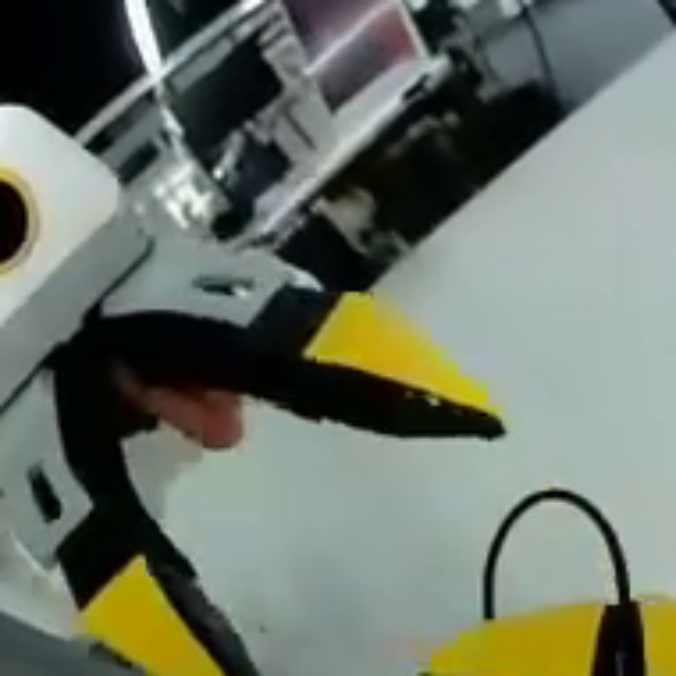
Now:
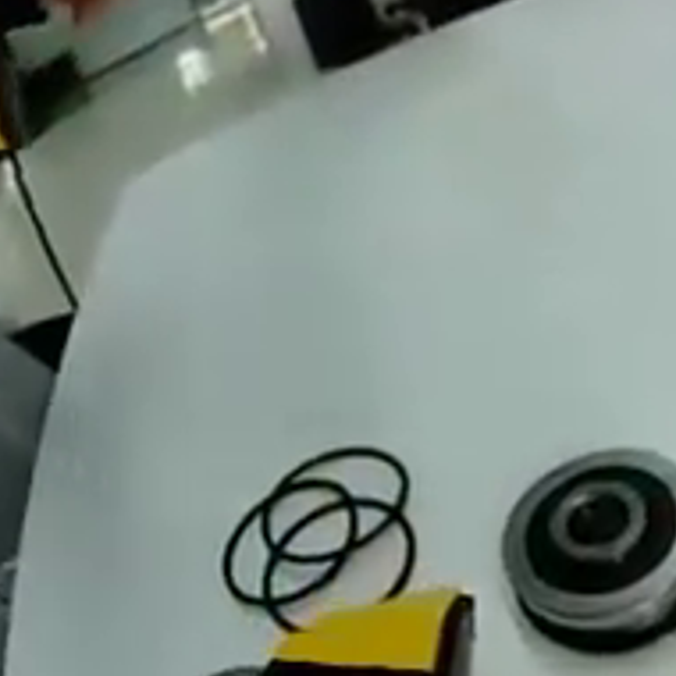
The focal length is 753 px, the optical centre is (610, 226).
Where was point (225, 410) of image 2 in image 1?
[327, 667]
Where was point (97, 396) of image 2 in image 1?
out of view
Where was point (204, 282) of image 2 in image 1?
[272, 559]
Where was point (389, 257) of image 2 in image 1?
[427, 488]
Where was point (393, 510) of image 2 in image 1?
out of view
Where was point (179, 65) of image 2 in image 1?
hidden
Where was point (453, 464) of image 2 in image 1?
hidden
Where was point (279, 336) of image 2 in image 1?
[353, 588]
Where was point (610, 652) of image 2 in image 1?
out of view
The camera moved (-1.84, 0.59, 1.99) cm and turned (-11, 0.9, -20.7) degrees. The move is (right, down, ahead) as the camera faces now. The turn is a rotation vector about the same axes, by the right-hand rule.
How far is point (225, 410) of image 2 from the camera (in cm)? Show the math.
In image 1: (327, 667)
Lens distortion: too large to triangulate
Depth: about 23.0 cm
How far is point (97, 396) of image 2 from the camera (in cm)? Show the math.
In image 1: out of view, so can't triangulate
Depth: about 25.4 cm
